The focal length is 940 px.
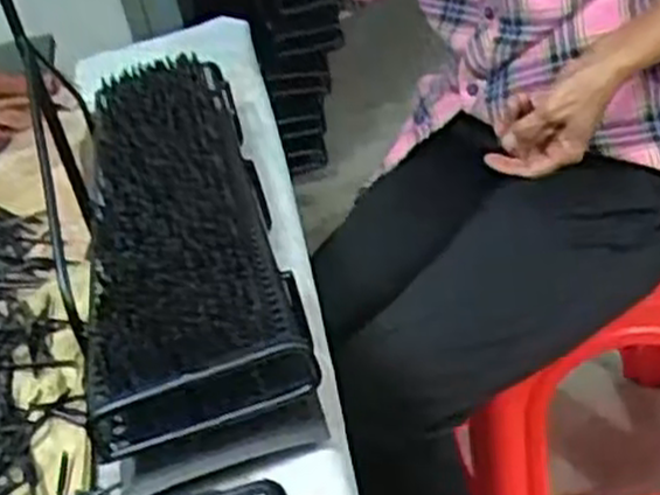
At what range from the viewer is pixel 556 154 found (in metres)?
0.840

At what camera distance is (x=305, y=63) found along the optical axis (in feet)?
7.260

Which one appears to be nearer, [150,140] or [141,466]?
[141,466]

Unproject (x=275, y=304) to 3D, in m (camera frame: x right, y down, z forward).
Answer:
(-0.037, 0.039, 0.641)

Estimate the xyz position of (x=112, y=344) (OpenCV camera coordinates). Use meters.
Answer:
(-0.140, 0.063, 0.606)

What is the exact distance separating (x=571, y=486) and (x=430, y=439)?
62.5 centimetres

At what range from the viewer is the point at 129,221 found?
0.750 metres

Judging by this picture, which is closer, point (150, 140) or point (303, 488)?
point (303, 488)

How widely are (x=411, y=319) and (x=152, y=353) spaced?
332 mm

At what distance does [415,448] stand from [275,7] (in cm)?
157.1

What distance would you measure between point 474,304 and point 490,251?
0.052 metres

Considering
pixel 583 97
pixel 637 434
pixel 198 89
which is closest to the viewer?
pixel 583 97

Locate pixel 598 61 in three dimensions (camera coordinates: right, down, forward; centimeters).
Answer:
(23.8, -16.5, 82.3)

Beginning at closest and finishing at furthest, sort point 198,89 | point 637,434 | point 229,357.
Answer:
point 229,357 → point 198,89 → point 637,434

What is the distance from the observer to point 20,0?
2.290 m

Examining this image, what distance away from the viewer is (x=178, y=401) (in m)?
0.611

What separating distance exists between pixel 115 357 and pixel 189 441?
0.081 meters

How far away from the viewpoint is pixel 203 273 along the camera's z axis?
65.6 centimetres

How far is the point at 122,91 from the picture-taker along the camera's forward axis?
1018mm

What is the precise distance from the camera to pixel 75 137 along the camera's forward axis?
1.155m

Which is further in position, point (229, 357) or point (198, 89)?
point (198, 89)

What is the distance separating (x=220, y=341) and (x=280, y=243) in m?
0.312

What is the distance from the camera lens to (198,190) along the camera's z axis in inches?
30.20
